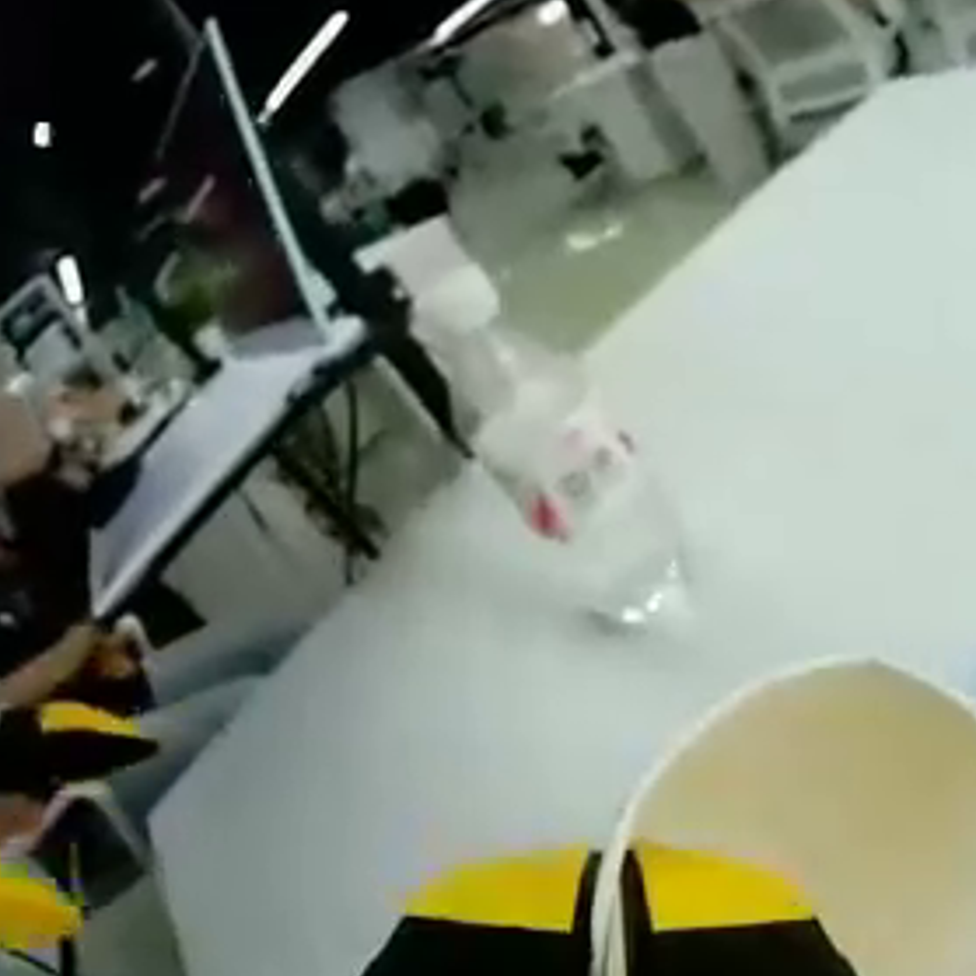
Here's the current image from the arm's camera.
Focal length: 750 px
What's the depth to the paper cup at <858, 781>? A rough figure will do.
Depth: 4 inches.

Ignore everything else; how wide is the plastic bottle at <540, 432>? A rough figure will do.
Around 2 inches across.

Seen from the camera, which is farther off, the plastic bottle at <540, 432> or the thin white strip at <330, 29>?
Probably the thin white strip.

